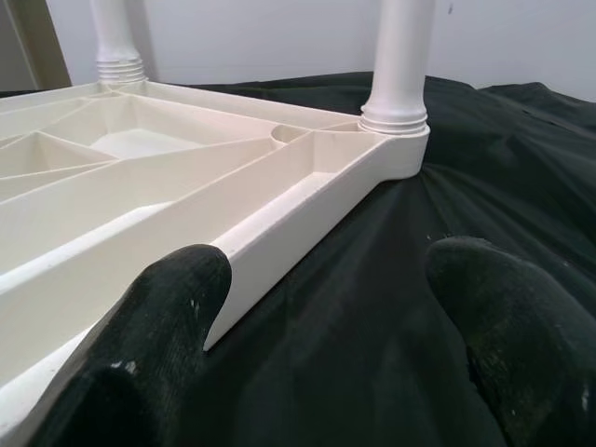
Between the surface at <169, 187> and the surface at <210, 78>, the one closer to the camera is the surface at <169, 187>.
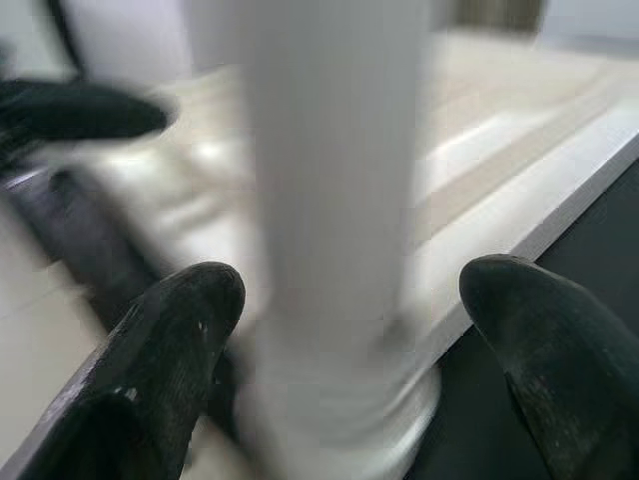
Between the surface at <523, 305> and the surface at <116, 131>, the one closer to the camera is the surface at <523, 305>.
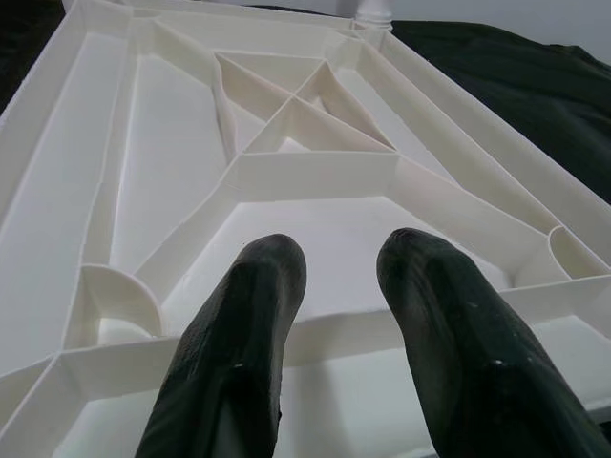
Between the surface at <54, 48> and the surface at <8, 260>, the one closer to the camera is the surface at <8, 260>.
